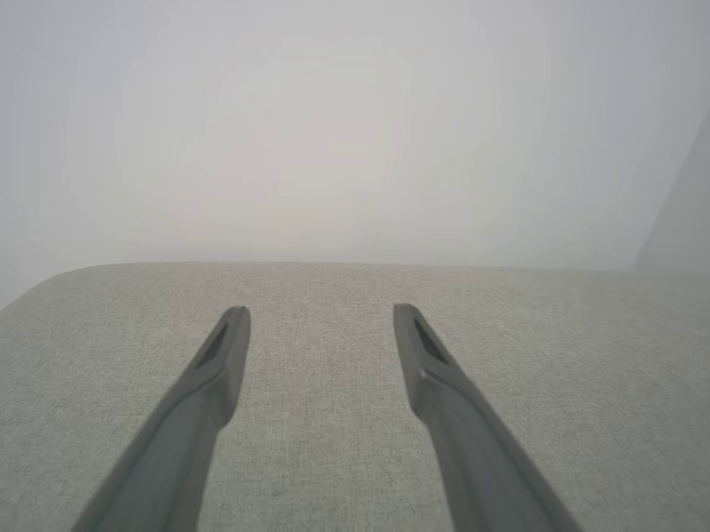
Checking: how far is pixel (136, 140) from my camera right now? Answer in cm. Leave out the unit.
52.8
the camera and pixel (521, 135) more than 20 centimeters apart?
Yes.
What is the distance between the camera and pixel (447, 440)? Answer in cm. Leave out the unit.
7.1
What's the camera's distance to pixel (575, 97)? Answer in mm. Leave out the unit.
594
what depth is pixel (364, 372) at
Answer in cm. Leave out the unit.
29.4
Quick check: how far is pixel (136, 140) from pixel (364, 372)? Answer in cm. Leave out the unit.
50.1
